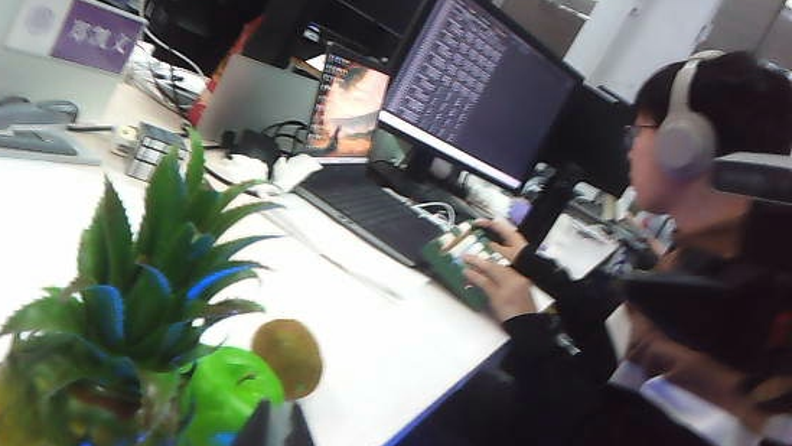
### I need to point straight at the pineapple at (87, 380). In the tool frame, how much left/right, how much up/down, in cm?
Left 9.2 cm, then down 12.6 cm.

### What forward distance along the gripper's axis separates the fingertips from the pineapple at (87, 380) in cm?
About 11.7 cm.

